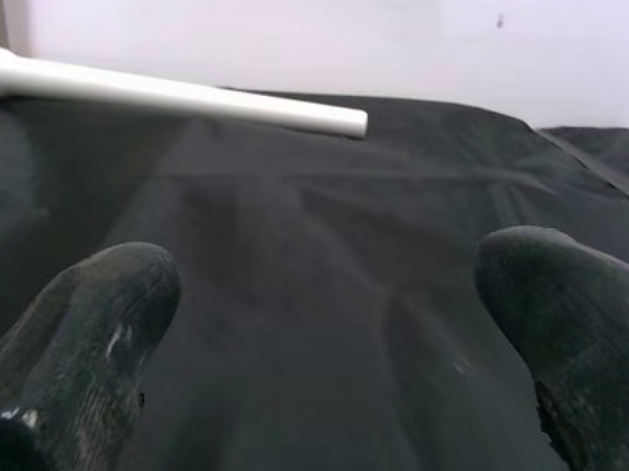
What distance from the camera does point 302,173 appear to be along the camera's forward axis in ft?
1.009

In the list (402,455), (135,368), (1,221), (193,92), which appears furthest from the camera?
(193,92)

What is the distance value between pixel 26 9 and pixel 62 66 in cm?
9.8

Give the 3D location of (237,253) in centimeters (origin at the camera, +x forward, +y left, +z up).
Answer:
(23.0, 3.4, -0.8)

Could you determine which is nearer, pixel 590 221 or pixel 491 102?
pixel 590 221

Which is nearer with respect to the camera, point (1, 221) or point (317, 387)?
point (317, 387)

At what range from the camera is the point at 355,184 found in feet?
0.995

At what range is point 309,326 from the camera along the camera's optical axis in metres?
0.192

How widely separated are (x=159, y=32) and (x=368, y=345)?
469mm

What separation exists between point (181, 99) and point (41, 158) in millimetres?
178

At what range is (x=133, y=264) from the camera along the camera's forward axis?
3.28 inches

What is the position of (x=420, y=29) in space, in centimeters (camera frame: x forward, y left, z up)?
(55.1, -11.1, 21.6)

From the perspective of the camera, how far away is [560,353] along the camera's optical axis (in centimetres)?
8.0

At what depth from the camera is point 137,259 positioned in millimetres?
85

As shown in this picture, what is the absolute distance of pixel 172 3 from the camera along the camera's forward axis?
0.528m

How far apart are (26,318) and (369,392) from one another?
0.388ft

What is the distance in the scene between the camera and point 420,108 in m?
0.564

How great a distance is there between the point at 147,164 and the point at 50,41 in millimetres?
332

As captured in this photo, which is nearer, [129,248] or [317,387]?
[129,248]

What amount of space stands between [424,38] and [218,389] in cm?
48.9

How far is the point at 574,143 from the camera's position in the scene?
1.733ft

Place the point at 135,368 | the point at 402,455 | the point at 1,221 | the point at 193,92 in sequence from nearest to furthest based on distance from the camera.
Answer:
1. the point at 135,368
2. the point at 402,455
3. the point at 1,221
4. the point at 193,92

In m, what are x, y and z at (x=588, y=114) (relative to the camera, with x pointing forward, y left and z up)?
(0.589, -0.298, 0.132)
